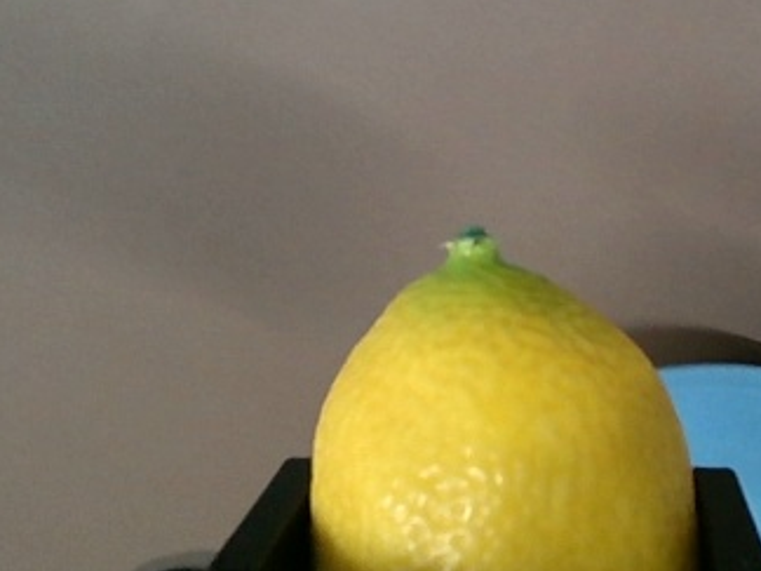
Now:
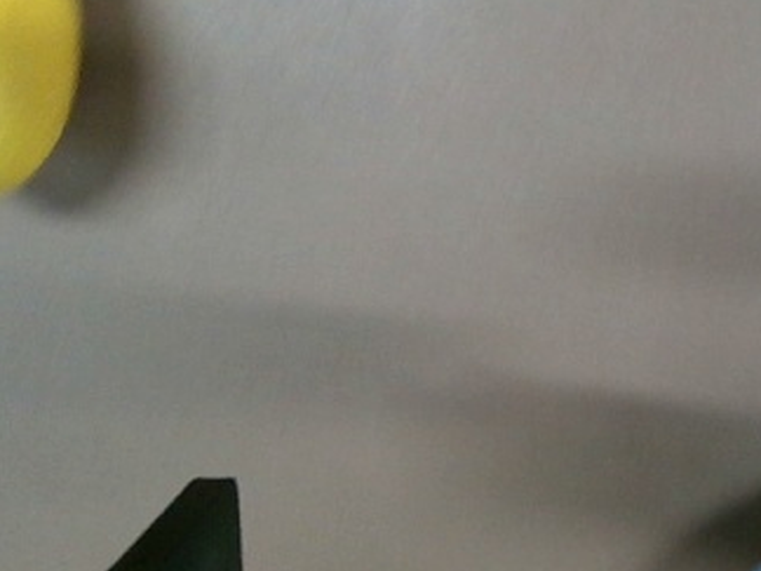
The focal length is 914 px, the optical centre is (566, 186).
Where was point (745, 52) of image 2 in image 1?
out of view
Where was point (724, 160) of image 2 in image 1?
[629, 43]
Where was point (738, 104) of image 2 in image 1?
out of view
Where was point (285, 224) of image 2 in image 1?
[240, 21]
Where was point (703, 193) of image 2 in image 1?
[605, 68]
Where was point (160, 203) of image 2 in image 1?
out of view
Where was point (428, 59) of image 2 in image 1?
out of view
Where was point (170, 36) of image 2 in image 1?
out of view
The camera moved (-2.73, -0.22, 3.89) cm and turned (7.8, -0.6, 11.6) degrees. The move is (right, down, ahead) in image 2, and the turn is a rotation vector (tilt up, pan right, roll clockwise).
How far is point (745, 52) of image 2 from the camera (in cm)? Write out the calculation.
In image 1: out of view, so can't triangulate
Depth: about 25.4 cm
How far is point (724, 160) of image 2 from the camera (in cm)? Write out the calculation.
In image 1: (629, 43)
Lens distortion: small
With the camera's turn undone = (629, 43) rotated by (-7.8, 0.6, -11.6) degrees = (620, 157)
Disparity in x = 620 - 724 = -104 px
Pixels from centre = 620 - 566 = 54 px
Depth = (focal length * move right - pixels from centre * move ahead) / disparity = (914 * (-2.73) - 54 * 3.89) / (-104) = (-2495.22 - 210.06) / (-104) = -2705.28 / (-104) = 26.0 cm
